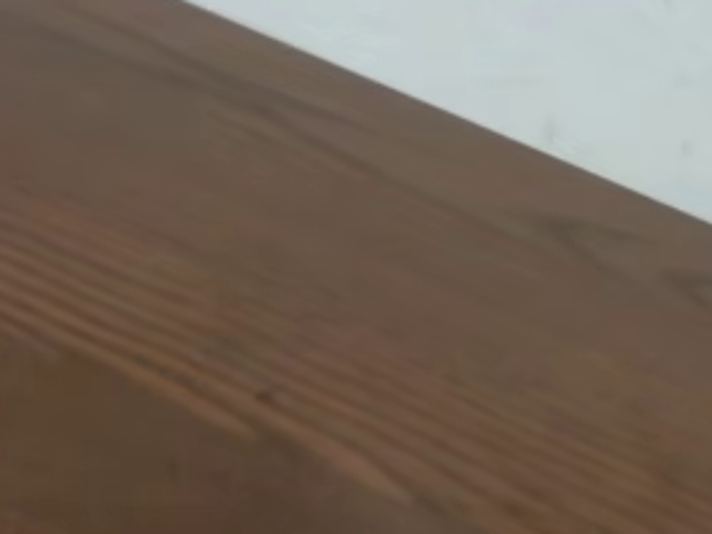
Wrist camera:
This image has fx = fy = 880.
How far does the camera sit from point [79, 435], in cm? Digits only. 30.9
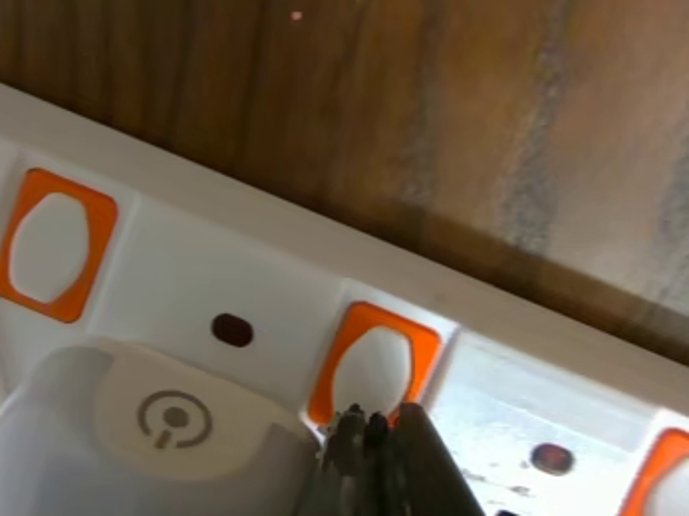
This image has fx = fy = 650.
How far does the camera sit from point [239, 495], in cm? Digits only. 7.9
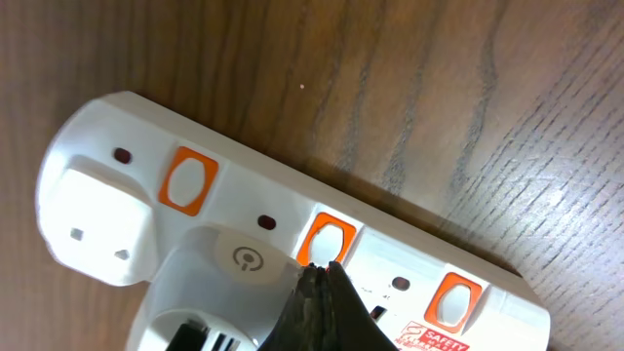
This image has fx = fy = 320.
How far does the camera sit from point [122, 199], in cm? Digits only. 10.7
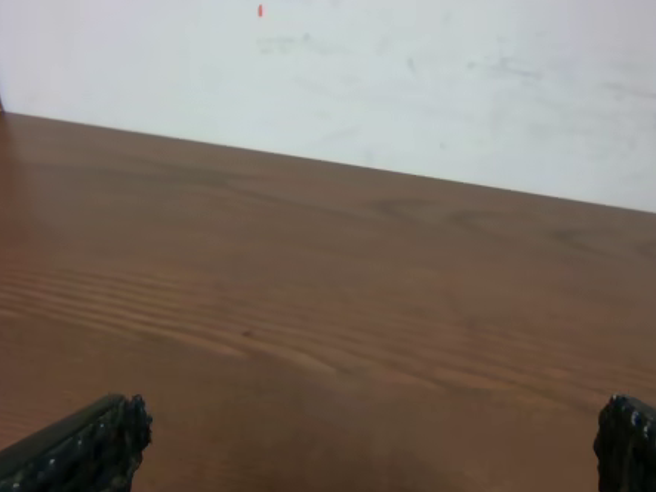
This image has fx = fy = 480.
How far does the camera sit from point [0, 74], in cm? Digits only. 63.1
